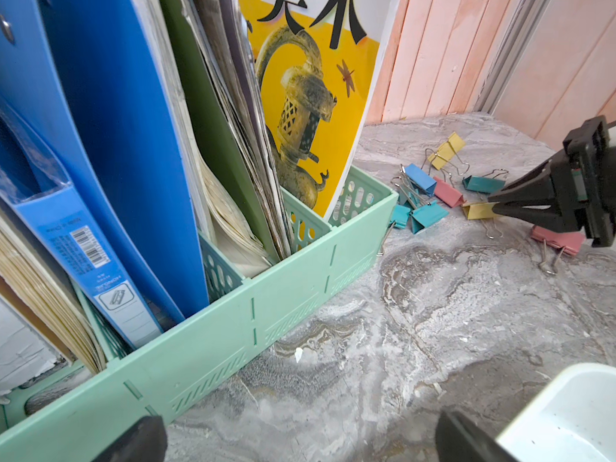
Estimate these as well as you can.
- If the two vertical halves of the frame changed places, would the blue folder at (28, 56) be found to the right of the centre line?
= yes
- For someone standing behind the camera and looking the same way, is the blue folder to their left or right?
= left
- To centre the pink clip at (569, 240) in the next shot, should the wrist yaw left or right?
= right
- If someone viewed this photo upside down, would the blue folder look higher than the pink clip to them?
= no
- With scissors working down from the picture's top, which of the blue folder or the pink clip do they reach first?
= the blue folder
- To slide the pink clip toward the centre of the photo, which side of it should I push, left or right?
= right
